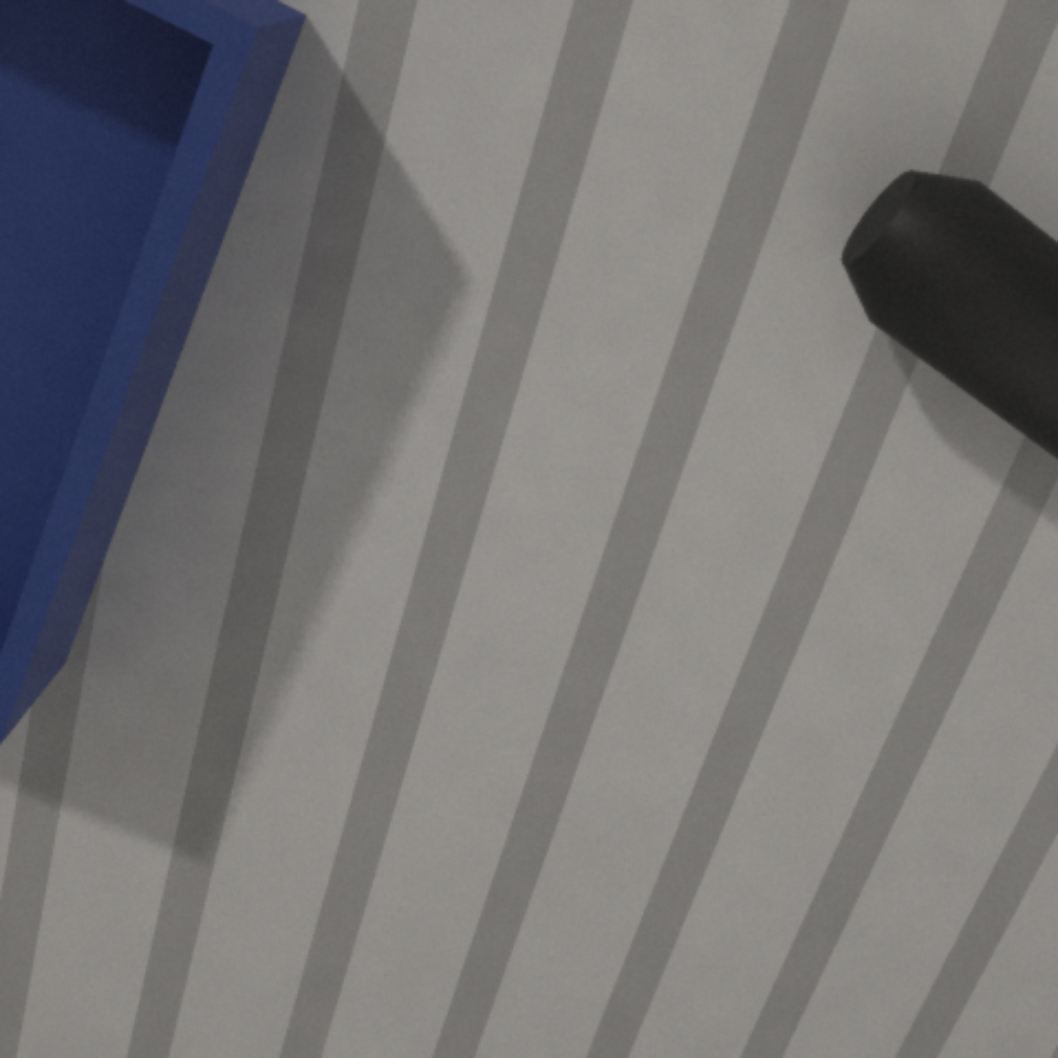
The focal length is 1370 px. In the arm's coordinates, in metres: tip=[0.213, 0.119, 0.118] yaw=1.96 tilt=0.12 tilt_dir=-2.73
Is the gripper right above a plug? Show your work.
Plug: at (1041, 340)
Spot straight below the gripper: (574, 410)
Gap right in the picture ≈ 0.055 m
Gap up in the picture ≈ 0.014 m
Picture right, in the arm's axes = (cos(yaw), sin(yaw)) = (cos(1.96), sin(1.96)) = (-0.379, 0.925)
Picture up, in the arm's axes = (-sin(yaw), cos(yaw)) = (-0.925, -0.379)
Move = gap right · picture right + gap up · picture up = 0.055 · (-0.379, 0.925) + 0.014 · (-0.925, -0.379) = (-0.034, 0.046) m
New position = tip + move = (0.213, 0.119) + (-0.034, 0.046) = (0.179, 0.165) m
Length of the move = √((-0.034)² + 0.046²) = 0.057 m
Lined up (within 0.02 m)? 0.057 ≥ 0.02, so no
